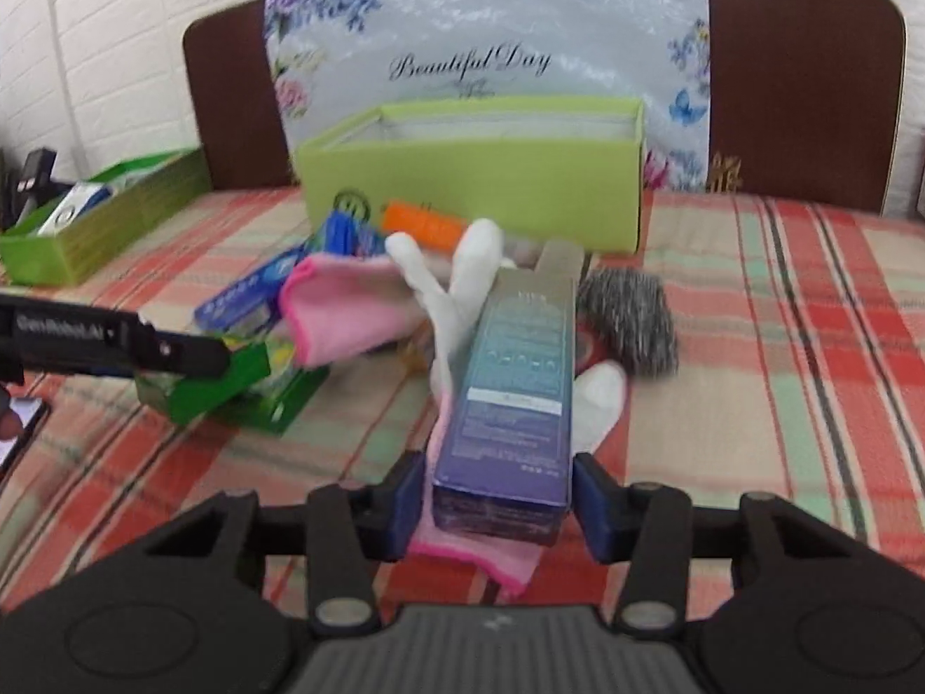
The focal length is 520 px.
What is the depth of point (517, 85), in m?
0.476
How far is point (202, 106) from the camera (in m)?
0.583
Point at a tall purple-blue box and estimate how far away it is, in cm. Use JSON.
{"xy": [504, 471], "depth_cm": 12.4}
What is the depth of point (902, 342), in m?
0.272
